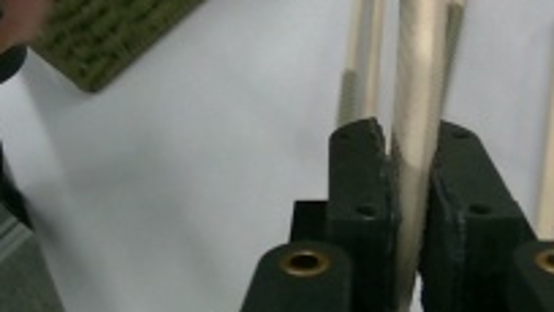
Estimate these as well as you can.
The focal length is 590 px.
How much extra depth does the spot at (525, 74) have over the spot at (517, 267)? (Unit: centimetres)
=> 14.3cm
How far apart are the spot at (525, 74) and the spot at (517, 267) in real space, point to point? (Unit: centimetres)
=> 16.3cm
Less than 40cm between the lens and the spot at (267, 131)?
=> Yes
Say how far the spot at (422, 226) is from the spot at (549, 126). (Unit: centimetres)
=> 12.8cm
